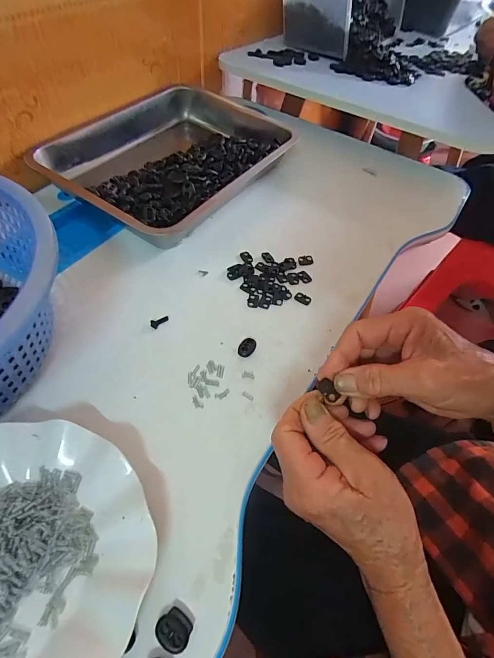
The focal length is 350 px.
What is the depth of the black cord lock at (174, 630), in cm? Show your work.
Edges: (188, 617), (160, 645)
True size: about 2.5 cm
Size in pixels = sqrt((188 - 160)^2 + (645 - 617)^2) = 40 px
Depth = focal length * true size / size in pixels = 350 * 2.5 / 40 = 21.9 cm
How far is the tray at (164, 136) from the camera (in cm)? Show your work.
Edges: (25, 161), (294, 136)
True size: about 37.7 cm
Size in pixels = sqrt((294 - 25)^2 + (161 - 136)^2) = 270 px
Depth = focal length * true size / size in pixels = 350 * 37.7 / 270 = 48.9 cm
